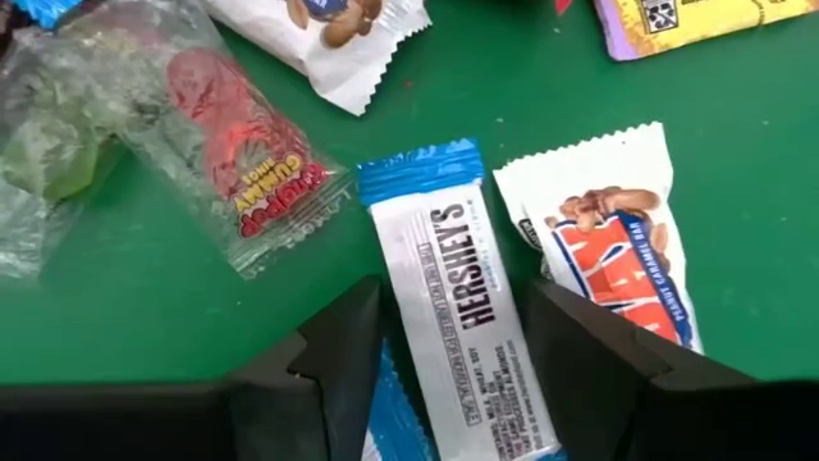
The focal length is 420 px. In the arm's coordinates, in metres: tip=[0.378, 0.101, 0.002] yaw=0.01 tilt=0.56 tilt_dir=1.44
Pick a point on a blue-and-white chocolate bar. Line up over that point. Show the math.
Blue-and-white chocolate bar: at (462, 319)
Spot straight below the gripper: (448, 300)
Gap right in the picture ≈ 0.002 m
Gap up in the picture ≈ -0.005 m
Picture right, in the arm's axes = (cos(yaw), sin(yaw)) = (cos(0.01), sin(0.01)) = (1.000, 0.010)
Picture up, in the arm's axes = (-sin(yaw), cos(yaw)) = (-0.010, 1.000)
Move = gap right × picture right + gap up × picture up = 0.002 × (1.000, 0.010) + (-0.005) × (-0.010, 1.000) = (0.002, -0.005) m
Target = tip + move = (0.378, 0.101) + (0.002, -0.005) = (0.380, 0.096) m
Distance to move = √(0.002² + (-0.005)²) = 0.005 m
Lined up before the move (within 0.02 m)? 0.005 < 0.02, so yes
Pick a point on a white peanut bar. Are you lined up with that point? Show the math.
White peanut bar: at (614, 250)
Spot straight below the gripper: (448, 300)
Gap right in the picture ≈ 0.037 m
Gap up in the picture ≈ 0.012 m
Picture right, in the arm's axes = (cos(yaw), sin(yaw)) = (cos(0.01), sin(0.01)) = (1.000, 0.010)
Picture up, in the arm's axes = (-sin(yaw), cos(yaw)) = (-0.010, 1.000)
Move = gap right × picture right + gap up × picture up = 0.037 × (1.000, 0.010) + 0.012 × (-0.010, 1.000) = (0.037, 0.012) m
Target = tip + move = (0.378, 0.101) + (0.037, 0.012) = (0.415, 0.113) m
Distance to move = √(0.037² + 0.012²) = 0.039 m
Lined up (within 0.02 m)? 0.039 ≥ 0.02, so no
